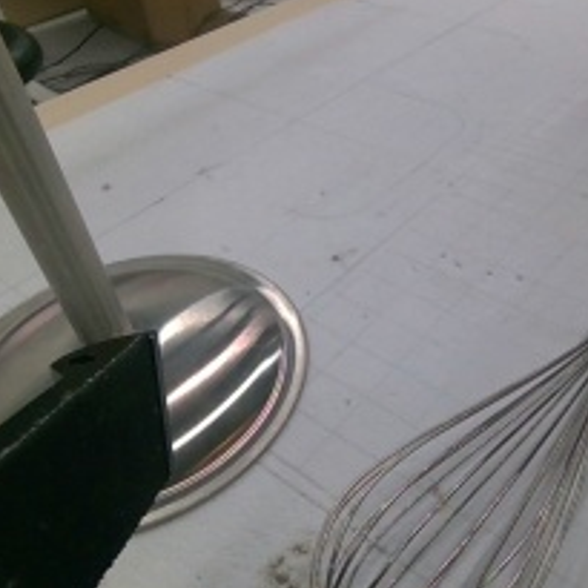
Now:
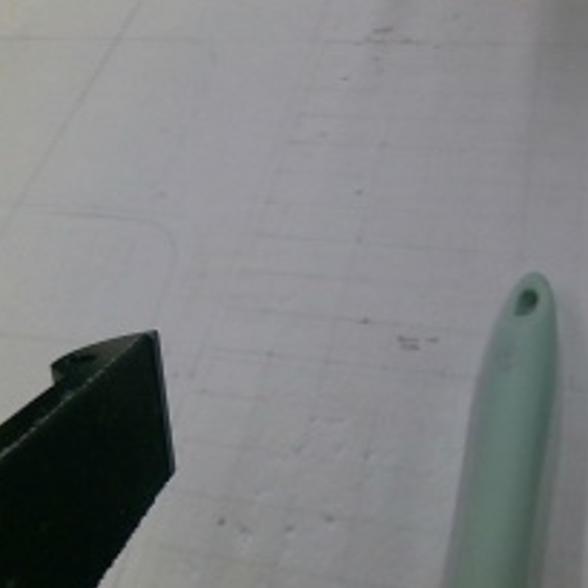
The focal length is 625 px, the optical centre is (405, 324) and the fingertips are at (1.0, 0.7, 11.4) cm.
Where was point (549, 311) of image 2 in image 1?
out of view
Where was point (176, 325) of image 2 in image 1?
[449, 159]
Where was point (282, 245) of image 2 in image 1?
[539, 144]
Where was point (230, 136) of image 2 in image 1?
[523, 86]
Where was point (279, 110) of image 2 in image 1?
[563, 83]
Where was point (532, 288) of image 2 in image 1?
out of view
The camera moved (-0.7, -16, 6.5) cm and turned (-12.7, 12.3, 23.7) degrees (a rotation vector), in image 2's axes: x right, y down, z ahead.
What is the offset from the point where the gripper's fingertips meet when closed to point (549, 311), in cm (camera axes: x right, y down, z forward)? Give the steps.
Match in image 1: out of view, so can't triangulate
Depth by eye: about 23.0 cm
Right of the camera = (x - centre x) * depth / focal length = (549 - 405) * 23.0 / 625 = 5.3 cm
Down from the camera = (y - centre y) * depth / focal length = (311 - 324) * 23.0 / 625 = -0.5 cm
Offset = (right, down, depth) - fingertips = (5.3, -0.5, 23.0) - (1.0, 0.7, 11.4) = (4.3, -1.2, 11.6) cm
Between the fingers? no
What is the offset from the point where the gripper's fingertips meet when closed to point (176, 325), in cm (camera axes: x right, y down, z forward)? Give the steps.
Match in image 1: (449, 159)
Lens distortion: small
Without the rotation = (449, 159) rotated by (12.7, -12.3, -23.7) degrees = (206, 22)
Parallax in y = 22 - 325 = -303 px
Pixels from centre = 22 - 324 = -302 px
Depth = (focal length * move down - pixels from centre * move ahead) / parallax = (625 * (-16) - (-302) * 6.5) / (-303) = (-10000 - (-1963)) / (-303) = -8037 / (-303) = 26.5 cm
Right of the camera = (x - centre x) * depth / focal length = (176 - 405) * 26.5 / 625 = -9.7 cm
Down from the camera = (y - centre y) * depth / focal length = (325 - 324) * 26.5 / 625 = 0.0 cm
Offset = (right, down, depth) - fingertips = (-9.7, 0.0, 26.5) - (1.0, 0.7, 11.4) = (-10.7, -0.7, 15.1) cm
Between the fingers? no
